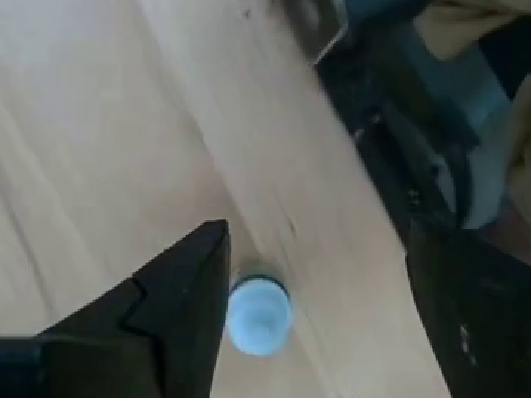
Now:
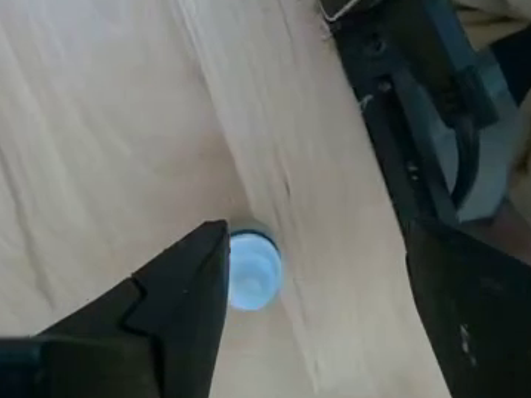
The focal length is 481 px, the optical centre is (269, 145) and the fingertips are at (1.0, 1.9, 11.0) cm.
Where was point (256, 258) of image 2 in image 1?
[264, 304]
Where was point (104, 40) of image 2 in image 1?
[101, 105]
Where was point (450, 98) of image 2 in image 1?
[435, 132]
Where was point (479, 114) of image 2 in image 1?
[465, 142]
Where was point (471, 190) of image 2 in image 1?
[471, 207]
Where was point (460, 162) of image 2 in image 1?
[456, 186]
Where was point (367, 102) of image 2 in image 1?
[360, 136]
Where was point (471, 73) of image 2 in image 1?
[449, 103]
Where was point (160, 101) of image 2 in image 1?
[159, 155]
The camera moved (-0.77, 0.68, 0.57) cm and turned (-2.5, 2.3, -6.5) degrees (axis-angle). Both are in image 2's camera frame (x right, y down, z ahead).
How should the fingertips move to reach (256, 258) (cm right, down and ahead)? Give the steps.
In image 1: (264, 304)
Lens distortion: small
Corrected for the turn = (264, 304) rotated by (2.5, -2.3, 6.5) degrees = (228, 279)
Disparity in x = 228 - 256 = -28 px
Pixels from centre = 228 - 269 = -41 px
Depth = (focal length × move right - pixels from centre × move ahead) / disparity = (481 × (-0.77) - (-41) × 0.57) / (-28) = (-370.37 - (-23.37)) / (-28) = -347 / (-28) = 12.4 cm
Right of the camera = (x - centre x) × depth / focal length = (256 - 269) × 12.4 / 481 = -0.3 cm
Down from the camera = (y - centre y) × depth / focal length = (258 - 145) × 12.4 / 481 = 2.9 cm
Offset = (right, down, depth) - fingertips = (-0.3, 2.9, 12.4) - (1.0, 1.9, 11.0) = (-1.3, 1.0, 1.4) cm
Would closing now pinch that exact spot? maybe
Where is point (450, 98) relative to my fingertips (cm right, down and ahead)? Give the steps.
In image 1: (435, 132)
Lens distortion: small
Corrected for the turn = (435, 132) rotated by (2.5, -2.3, 6.5) degrees = (415, 129)
Disparity in x = 415 - 450 = -35 px
Pixels from centre = 415 - 269 = 146 px
Depth = (focal length × move right - pixels from centre × move ahead) / disparity = (481 × (-0.77) - 146 × 0.57) / (-35) = (-370.37 - 83.22) / (-35) = -453.59 / (-35) = 13.0 cm
Right of the camera = (x - centre x) × depth / focal length = (450 - 269) × 13.0 / 481 = 4.9 cm
Down from the camera = (y - centre y) × depth / focal length = (98 - 145) × 13.0 / 481 = -1.3 cm
Offset = (right, down, depth) - fingertips = (4.9, -1.3, 13.0) - (1.0, 1.9, 11.0) = (3.9, -3.2, 2.0) cm
Would closing now pinch that exact spot? no
